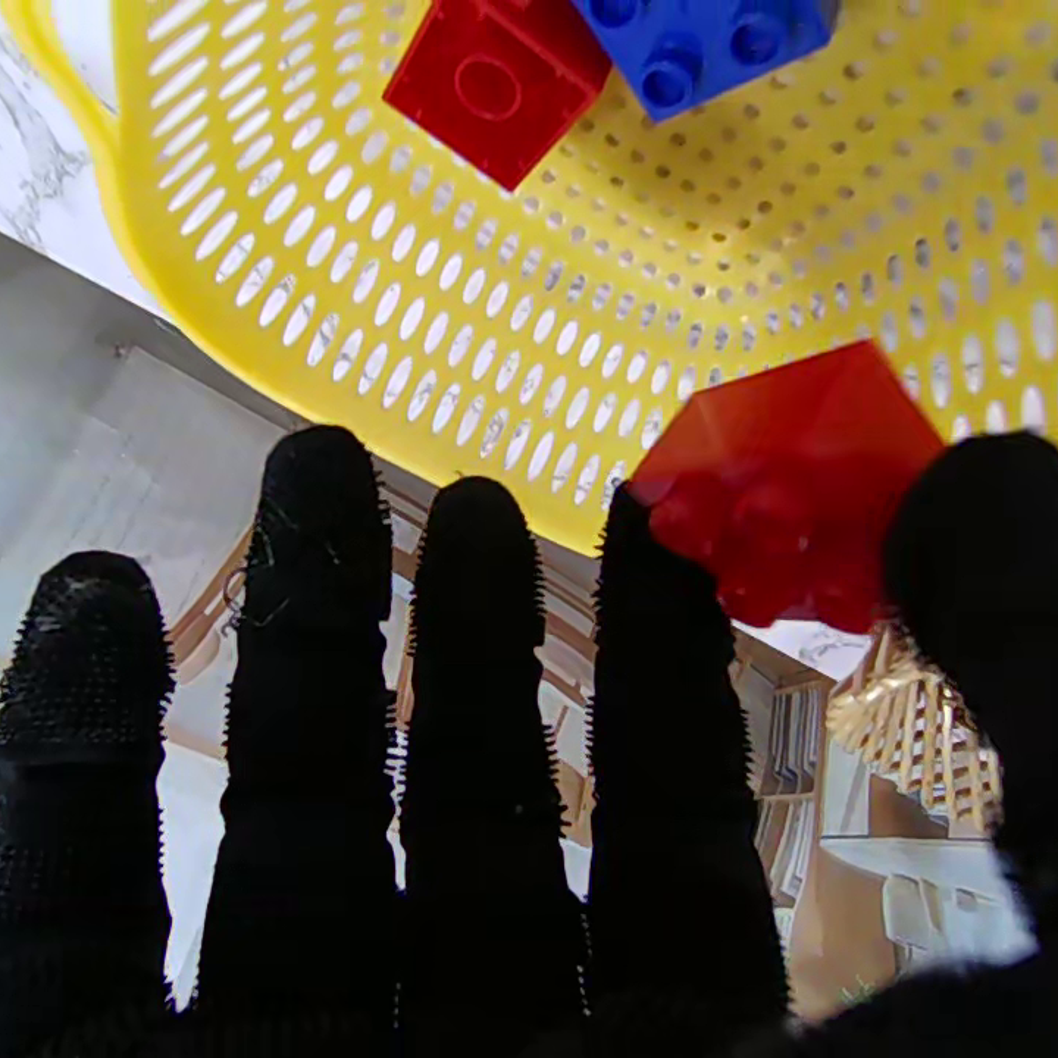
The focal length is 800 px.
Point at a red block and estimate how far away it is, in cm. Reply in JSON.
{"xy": [788, 487], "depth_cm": 8.7}
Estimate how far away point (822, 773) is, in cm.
93.9
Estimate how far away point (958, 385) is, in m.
0.150
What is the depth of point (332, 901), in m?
0.088
